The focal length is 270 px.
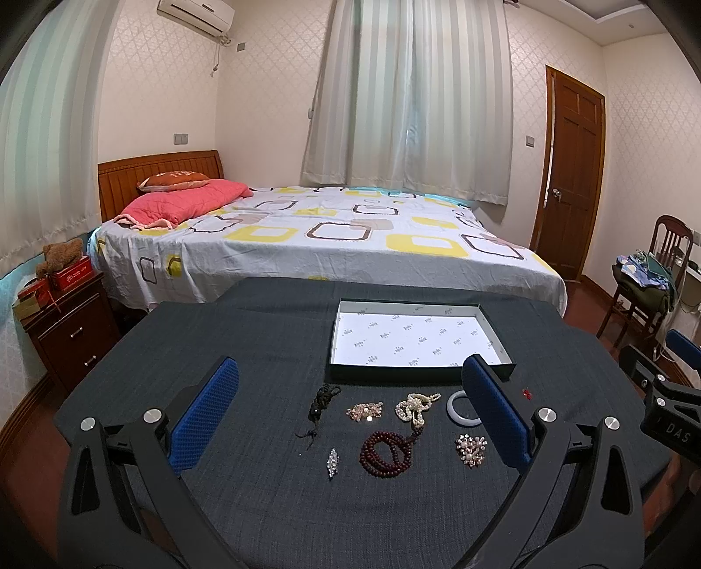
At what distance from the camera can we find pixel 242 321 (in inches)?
21.41

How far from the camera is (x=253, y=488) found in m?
0.235

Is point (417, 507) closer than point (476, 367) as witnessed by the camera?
No

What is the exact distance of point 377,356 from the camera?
46.9 centimetres

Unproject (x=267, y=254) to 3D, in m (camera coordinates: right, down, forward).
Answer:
(-0.260, -0.087, 0.809)

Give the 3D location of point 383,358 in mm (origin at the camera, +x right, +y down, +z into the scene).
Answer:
(57, 135, 467)

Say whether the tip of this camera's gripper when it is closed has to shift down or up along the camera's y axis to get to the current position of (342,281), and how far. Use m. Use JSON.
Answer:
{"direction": "up", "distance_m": 0.039}

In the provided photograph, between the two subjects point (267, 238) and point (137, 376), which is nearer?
point (137, 376)

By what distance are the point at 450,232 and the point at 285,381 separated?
0.886 metres

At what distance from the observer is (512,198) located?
75.67 inches

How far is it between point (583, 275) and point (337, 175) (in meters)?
2.702

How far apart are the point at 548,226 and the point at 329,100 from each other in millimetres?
2154

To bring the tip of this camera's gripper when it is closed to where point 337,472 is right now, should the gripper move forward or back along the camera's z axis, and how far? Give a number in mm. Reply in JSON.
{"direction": "forward", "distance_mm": 139}

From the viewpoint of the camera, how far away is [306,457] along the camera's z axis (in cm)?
28.6

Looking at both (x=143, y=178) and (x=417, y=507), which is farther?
(x=143, y=178)

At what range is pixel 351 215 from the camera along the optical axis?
4.012ft

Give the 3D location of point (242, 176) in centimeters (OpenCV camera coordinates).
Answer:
(-95.1, -93.3, 211.6)

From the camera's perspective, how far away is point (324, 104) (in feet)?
5.681

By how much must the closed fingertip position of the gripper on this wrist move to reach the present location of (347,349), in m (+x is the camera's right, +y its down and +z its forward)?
(-0.006, 0.089, 0.354)

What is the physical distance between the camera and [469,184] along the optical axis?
1848mm

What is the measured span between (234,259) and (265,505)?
2.425ft

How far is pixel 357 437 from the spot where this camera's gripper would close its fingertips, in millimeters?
255

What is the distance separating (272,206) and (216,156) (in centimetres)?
122.5

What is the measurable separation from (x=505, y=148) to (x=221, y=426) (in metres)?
2.365

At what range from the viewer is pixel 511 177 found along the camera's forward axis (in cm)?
184.2

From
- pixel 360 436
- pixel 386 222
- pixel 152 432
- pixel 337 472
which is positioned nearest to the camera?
pixel 152 432

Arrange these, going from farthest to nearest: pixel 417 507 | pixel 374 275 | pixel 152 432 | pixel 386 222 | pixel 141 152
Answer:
pixel 141 152 > pixel 386 222 > pixel 374 275 > pixel 417 507 > pixel 152 432
